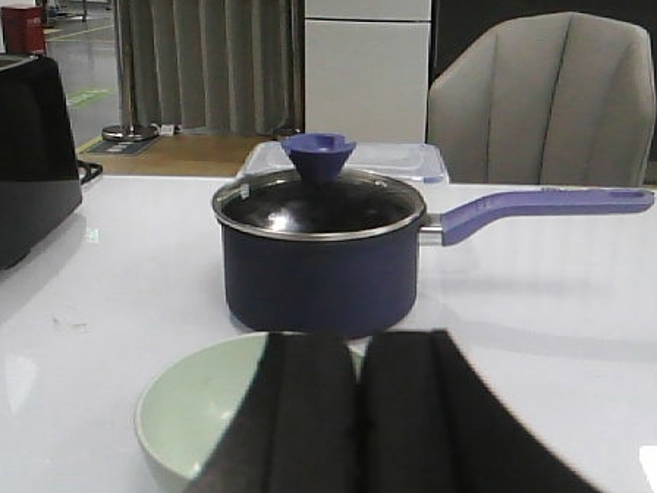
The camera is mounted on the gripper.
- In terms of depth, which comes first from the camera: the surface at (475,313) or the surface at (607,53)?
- the surface at (475,313)
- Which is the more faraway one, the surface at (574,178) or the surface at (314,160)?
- the surface at (574,178)
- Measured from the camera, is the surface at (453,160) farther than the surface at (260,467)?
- yep
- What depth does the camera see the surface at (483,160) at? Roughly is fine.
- 171 cm
